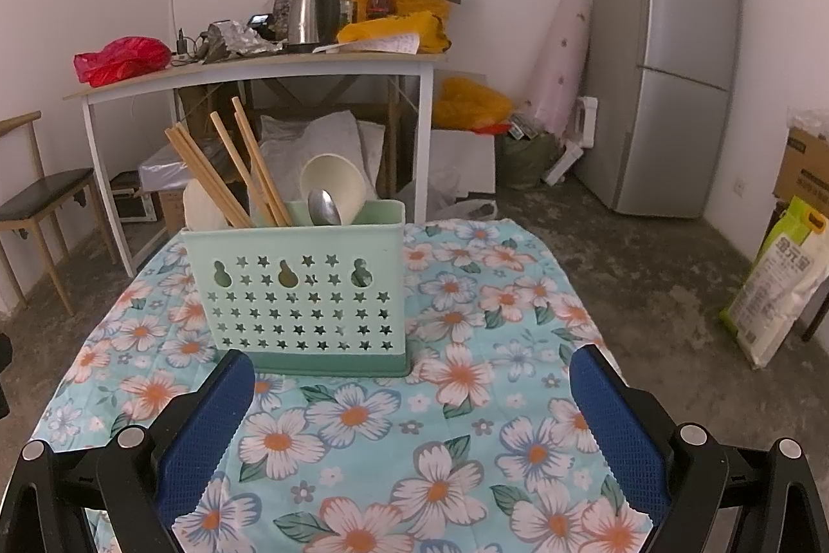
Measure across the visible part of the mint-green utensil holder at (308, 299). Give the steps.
Actual size ≈ 15.1 cm
Opposite edges: (292, 202), (298, 374)
Size in the image = √((298 - 292)² + (374 - 202)²) = 172 px
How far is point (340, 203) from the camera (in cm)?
30.7
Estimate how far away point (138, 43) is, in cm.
90.0
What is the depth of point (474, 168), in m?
1.75
